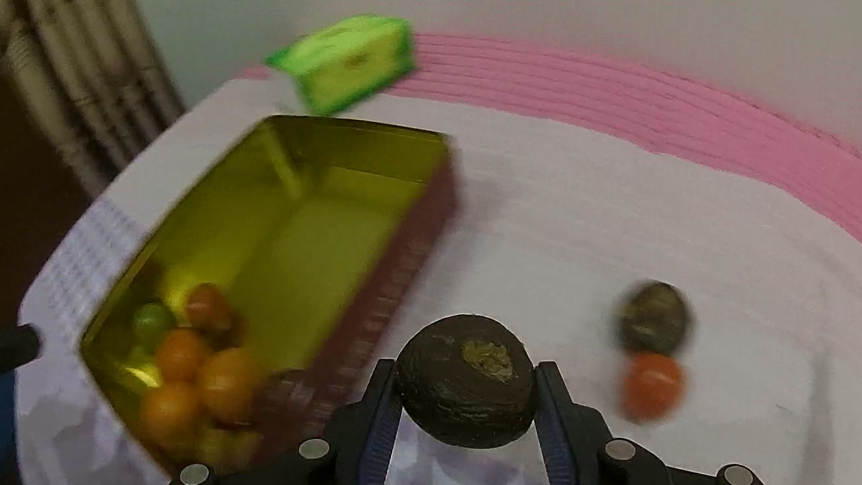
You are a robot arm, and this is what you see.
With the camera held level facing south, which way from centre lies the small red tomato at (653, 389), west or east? west
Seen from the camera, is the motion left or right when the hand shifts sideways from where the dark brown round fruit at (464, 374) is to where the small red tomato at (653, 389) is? right
